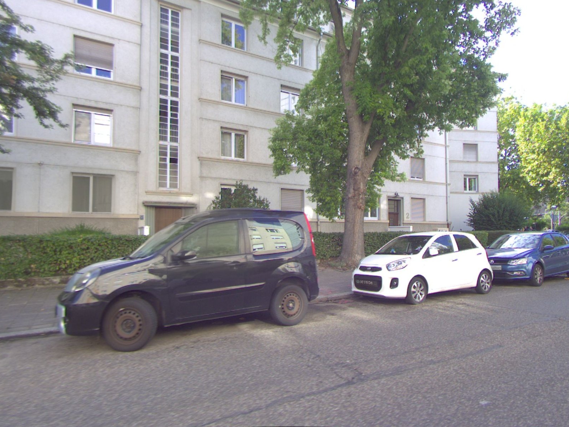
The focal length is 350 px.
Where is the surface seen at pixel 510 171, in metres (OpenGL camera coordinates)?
(34.21, 6.13, -52.30)

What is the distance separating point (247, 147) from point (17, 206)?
35.4 ft

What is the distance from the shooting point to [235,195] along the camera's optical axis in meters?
16.5

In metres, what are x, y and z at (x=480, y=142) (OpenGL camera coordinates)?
(19.76, 6.92, -34.99)

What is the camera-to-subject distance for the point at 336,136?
1214 centimetres

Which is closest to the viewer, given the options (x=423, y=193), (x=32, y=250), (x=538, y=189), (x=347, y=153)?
(x=32, y=250)

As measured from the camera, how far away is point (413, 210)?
26542 mm

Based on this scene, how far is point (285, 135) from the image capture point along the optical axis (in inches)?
502

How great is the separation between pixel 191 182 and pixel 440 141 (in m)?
20.4

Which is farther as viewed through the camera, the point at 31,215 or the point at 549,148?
the point at 549,148

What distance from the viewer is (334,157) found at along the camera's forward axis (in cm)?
1359

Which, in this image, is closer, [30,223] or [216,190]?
[30,223]

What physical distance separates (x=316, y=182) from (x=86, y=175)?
10382 mm

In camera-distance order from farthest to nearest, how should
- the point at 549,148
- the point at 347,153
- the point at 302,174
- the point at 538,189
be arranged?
the point at 538,189, the point at 549,148, the point at 302,174, the point at 347,153

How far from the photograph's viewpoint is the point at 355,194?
12.4 metres

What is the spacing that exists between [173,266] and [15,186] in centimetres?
1395

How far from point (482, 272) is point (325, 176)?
304 inches

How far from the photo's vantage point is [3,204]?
1455cm

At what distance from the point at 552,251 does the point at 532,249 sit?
1.23 m

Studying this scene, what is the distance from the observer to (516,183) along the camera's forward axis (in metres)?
52.1

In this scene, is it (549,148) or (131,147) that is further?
(549,148)

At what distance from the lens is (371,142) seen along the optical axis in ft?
45.6

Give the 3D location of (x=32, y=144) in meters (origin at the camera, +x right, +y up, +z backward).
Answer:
(-10.54, 2.78, -14.90)
